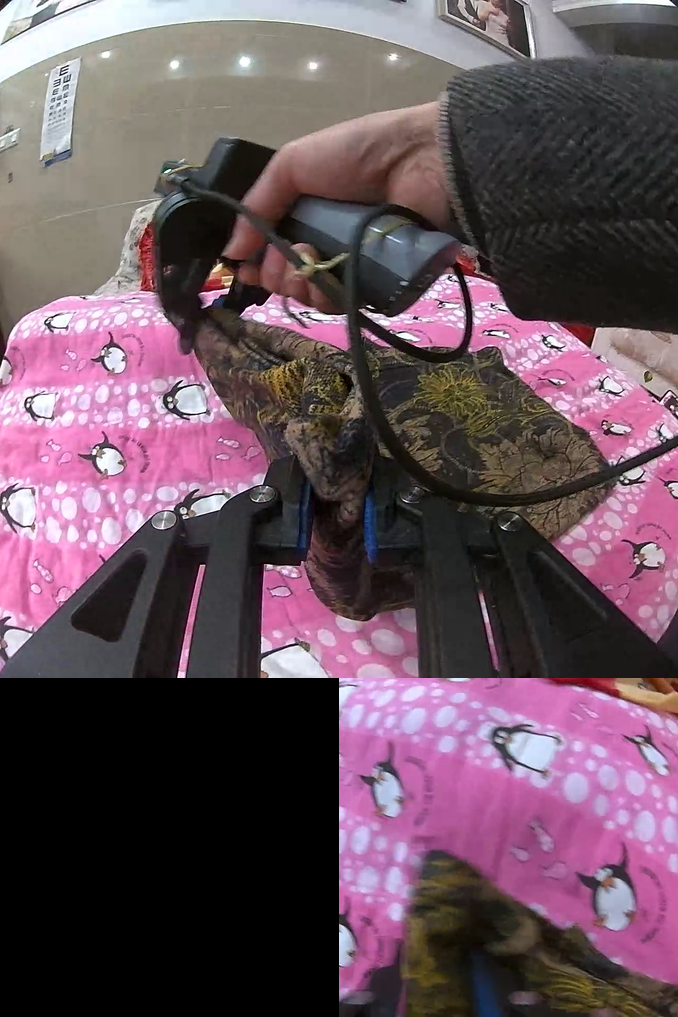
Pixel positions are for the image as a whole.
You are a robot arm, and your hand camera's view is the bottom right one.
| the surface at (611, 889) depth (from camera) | 18.6 cm |
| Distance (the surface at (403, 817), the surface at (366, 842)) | 4.6 cm |
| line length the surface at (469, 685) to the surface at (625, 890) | 22.2 cm |
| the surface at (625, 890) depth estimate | 18.4 cm |
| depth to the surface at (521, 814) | 19.6 cm |
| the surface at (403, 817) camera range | 20.8 cm |
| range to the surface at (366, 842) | 21.5 cm |
